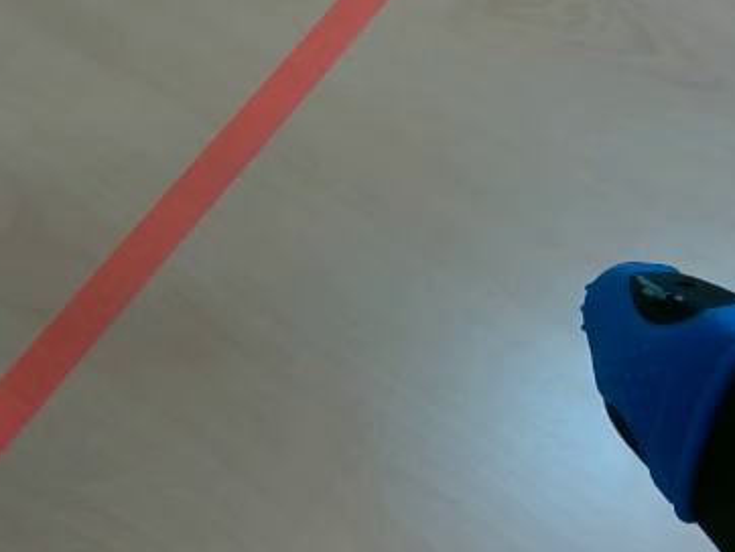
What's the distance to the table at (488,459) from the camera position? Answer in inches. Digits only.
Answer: 11.4
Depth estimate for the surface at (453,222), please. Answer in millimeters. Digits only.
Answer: 330
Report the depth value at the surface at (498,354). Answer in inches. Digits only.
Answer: 12.1
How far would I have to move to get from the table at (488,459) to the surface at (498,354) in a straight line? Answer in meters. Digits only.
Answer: 0.041
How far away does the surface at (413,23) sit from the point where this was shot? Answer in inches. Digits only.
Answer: 14.7
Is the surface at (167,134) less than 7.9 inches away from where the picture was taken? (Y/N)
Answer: N
